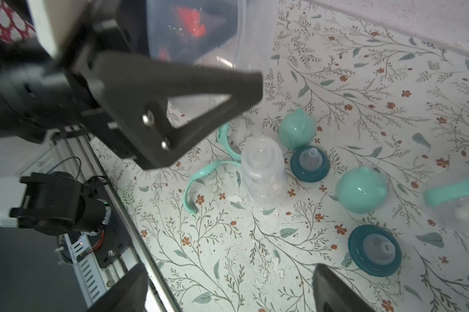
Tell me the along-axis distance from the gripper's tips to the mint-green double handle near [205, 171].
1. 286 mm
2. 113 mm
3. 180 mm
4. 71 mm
1
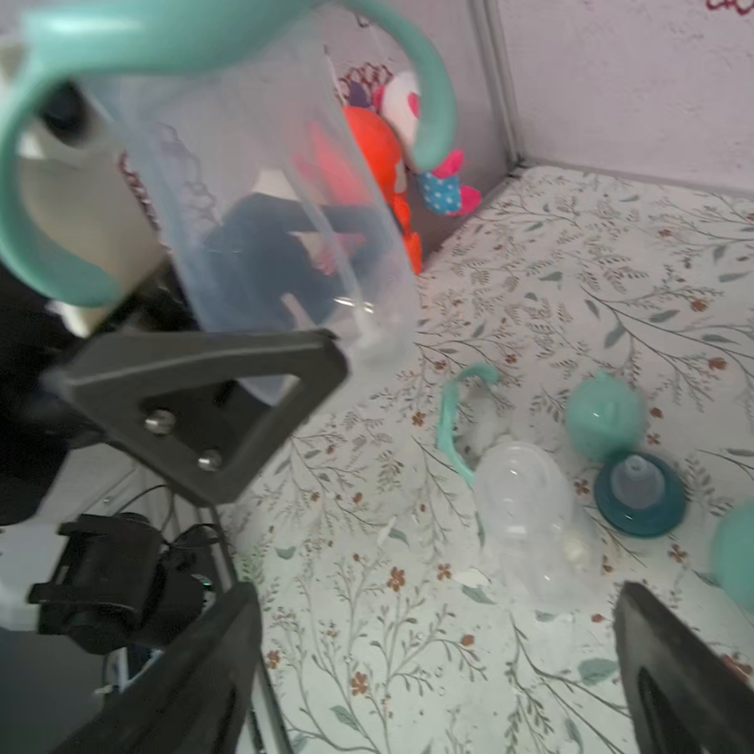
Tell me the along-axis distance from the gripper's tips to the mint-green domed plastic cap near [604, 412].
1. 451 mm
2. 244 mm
2
